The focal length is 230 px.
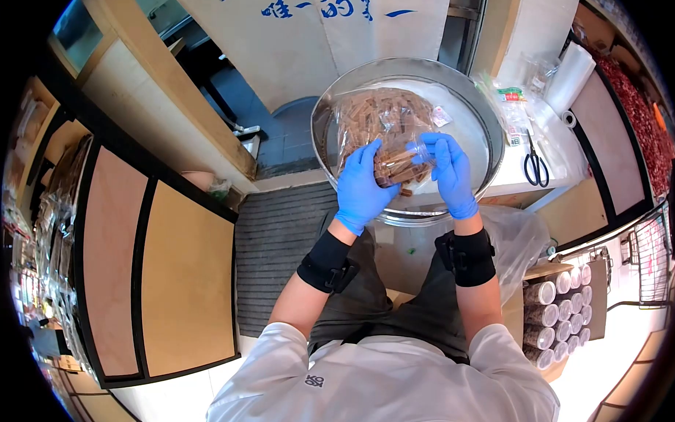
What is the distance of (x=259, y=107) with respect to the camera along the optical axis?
51.81 inches

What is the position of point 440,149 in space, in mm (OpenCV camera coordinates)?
(145, -87, 287)

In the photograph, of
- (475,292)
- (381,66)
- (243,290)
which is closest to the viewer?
(475,292)

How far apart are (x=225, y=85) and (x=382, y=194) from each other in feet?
5.471

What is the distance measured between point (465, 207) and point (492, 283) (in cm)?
15.7

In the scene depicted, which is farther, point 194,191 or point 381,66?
point 194,191

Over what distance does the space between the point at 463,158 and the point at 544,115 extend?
513mm

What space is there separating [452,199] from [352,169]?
0.557ft

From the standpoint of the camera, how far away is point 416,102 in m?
0.439

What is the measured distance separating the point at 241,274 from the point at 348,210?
923mm

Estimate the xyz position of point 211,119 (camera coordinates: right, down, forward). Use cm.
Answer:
(-51.3, -36.9, 75.4)

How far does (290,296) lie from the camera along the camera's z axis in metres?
0.368

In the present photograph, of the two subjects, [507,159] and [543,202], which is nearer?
[507,159]

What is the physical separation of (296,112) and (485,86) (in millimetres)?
1013

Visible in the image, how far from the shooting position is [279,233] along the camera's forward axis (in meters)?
1.087

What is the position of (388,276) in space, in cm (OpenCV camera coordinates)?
(23.0, 30.1, 97.8)

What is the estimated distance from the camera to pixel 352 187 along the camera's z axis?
37.3cm

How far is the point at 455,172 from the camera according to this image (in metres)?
0.292

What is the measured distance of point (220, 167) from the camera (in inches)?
36.37

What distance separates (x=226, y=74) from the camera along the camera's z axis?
4.874ft

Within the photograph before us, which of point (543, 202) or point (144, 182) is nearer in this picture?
point (144, 182)

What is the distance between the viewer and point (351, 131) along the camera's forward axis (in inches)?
16.87

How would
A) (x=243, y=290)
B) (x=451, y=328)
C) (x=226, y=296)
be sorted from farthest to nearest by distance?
(x=243, y=290) > (x=226, y=296) > (x=451, y=328)
